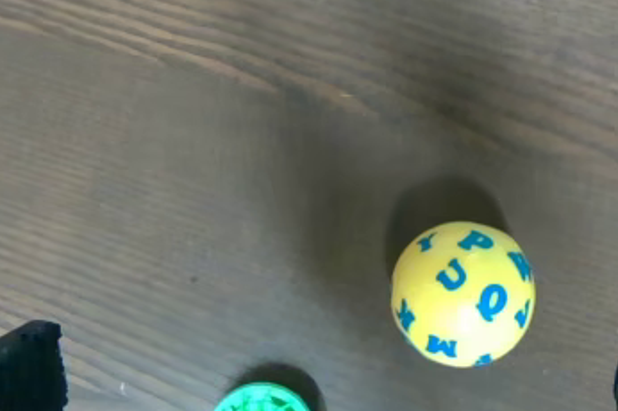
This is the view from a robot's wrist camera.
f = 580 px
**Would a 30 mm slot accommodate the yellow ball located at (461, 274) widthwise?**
No.

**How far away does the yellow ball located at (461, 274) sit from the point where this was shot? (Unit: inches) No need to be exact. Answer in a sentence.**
The yellow ball located at (461, 274) is at a depth of 10 in.

